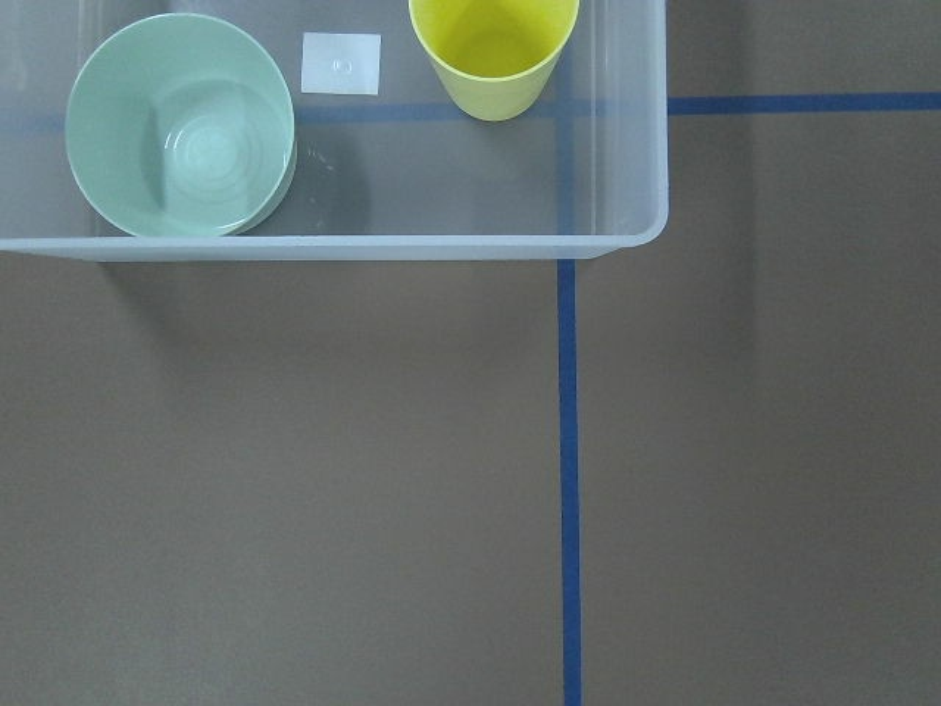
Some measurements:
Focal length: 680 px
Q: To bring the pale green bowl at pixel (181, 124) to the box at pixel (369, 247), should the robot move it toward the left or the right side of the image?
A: Right
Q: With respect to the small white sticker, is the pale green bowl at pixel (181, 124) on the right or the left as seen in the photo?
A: Left
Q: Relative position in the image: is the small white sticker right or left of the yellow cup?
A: Left
